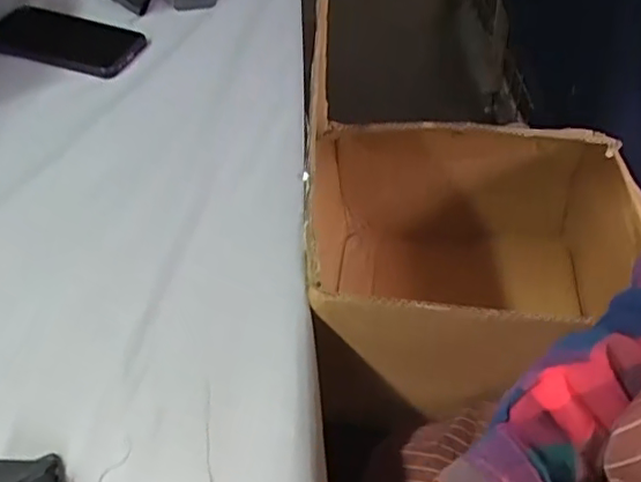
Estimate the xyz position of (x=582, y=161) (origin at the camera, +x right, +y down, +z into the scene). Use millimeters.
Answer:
(349, -106, 833)

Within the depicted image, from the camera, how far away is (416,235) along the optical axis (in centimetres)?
108.4

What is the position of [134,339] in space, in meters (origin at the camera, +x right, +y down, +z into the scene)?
(-0.141, 0.076, 0.516)

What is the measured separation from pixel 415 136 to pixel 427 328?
18.52 inches

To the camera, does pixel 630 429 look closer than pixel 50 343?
Yes

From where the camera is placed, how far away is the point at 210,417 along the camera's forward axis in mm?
458

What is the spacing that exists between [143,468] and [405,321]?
0.680 feet

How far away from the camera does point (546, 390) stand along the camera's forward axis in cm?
30.0

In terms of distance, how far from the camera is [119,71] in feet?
2.351

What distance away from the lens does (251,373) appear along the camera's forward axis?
18.55 inches

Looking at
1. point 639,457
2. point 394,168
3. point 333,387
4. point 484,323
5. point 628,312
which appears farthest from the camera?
point 394,168

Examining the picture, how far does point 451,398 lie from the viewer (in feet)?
1.792

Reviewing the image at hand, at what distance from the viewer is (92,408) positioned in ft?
1.544

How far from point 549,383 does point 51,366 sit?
0.368 m

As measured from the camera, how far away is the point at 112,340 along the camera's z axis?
519 mm

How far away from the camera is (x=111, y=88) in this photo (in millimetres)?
706

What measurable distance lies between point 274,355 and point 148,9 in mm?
511

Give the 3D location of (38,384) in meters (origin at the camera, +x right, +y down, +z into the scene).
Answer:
(-0.201, 0.104, 0.491)

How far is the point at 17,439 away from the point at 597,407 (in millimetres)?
376

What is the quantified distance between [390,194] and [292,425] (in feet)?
2.065

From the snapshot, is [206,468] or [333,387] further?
[333,387]

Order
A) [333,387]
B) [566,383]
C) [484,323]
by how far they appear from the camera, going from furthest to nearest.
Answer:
1. [333,387]
2. [484,323]
3. [566,383]

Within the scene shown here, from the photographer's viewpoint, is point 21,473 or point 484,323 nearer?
point 21,473
